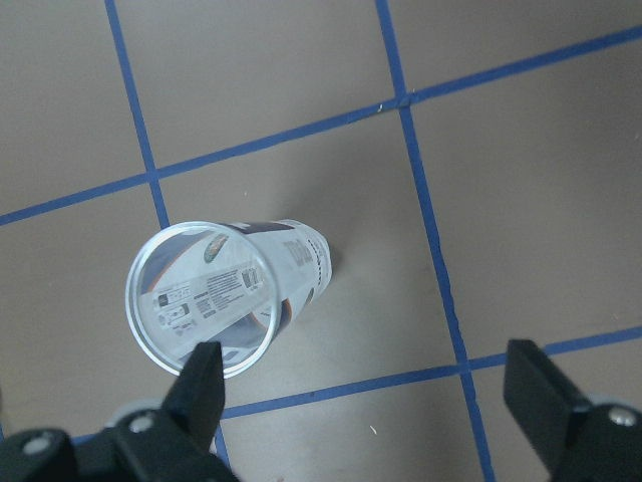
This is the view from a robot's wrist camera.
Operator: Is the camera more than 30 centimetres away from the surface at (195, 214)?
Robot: yes
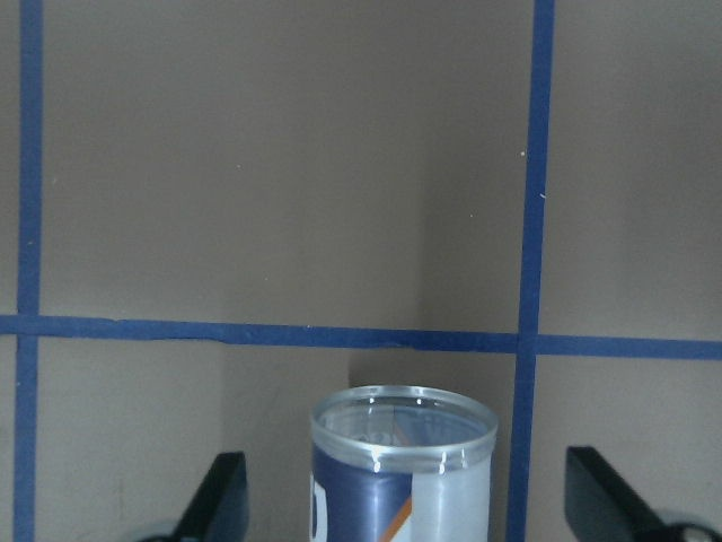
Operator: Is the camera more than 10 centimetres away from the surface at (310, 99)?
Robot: yes
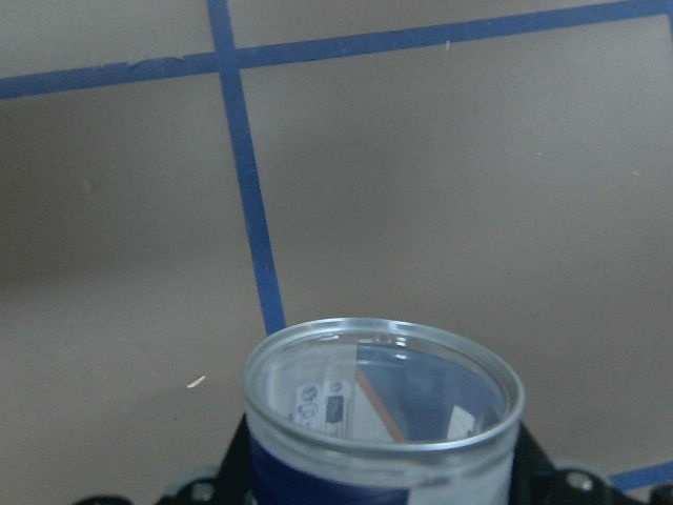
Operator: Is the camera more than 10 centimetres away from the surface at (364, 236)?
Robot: yes
